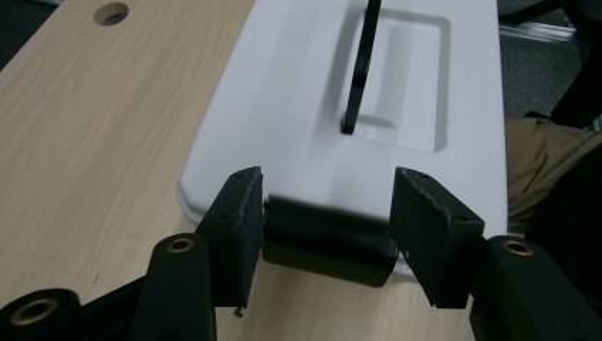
Q1. Say how much deeper the surface at <108, 124> sits than the surface at <457, 175>. Roughly is fine.
A1. About 192 mm.

Q2. What's the distance to the surface at <107, 196> from the camera position? Roughly is fine.
A2. That's 320 mm.

Q3. Pick the nearer of the surface at <565, 34> and the surface at <175, 93>.
A3. That would be the surface at <175, 93>.

Q4. Is the distance from the camera to the surface at <247, 148> greater than the distance to the surface at <64, 243>? True or false?
A4. false

Q5. If you measured straight from the surface at <108, 124> to the surface at <107, 196> with a ruler, what would you get? Roughly is fine.
A5. ~95 mm

Q6. Checking: how far is the surface at <247, 148> from the surface at <175, 93>? Roughly is fine.
A6. Best guess: 253 mm.

